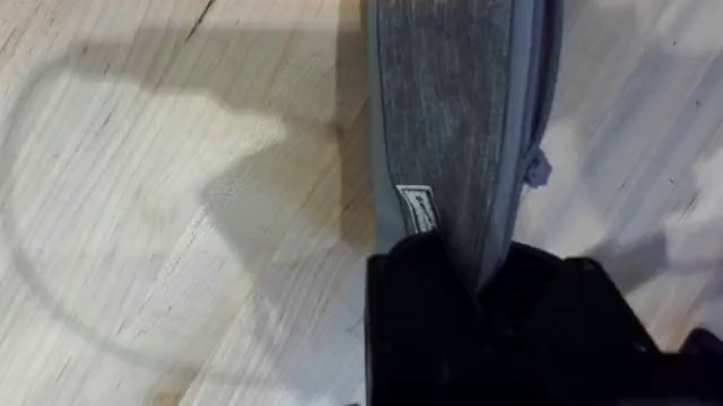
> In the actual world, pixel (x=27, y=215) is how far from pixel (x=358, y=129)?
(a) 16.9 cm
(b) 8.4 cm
a
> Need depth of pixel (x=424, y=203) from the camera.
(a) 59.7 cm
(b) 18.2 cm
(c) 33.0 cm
b
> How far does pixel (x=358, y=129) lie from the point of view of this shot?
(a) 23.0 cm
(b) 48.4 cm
a
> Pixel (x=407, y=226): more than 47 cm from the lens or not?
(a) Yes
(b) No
b
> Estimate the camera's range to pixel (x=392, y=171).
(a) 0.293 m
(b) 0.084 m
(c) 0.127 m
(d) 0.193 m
d
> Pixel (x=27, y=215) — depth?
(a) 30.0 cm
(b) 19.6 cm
b
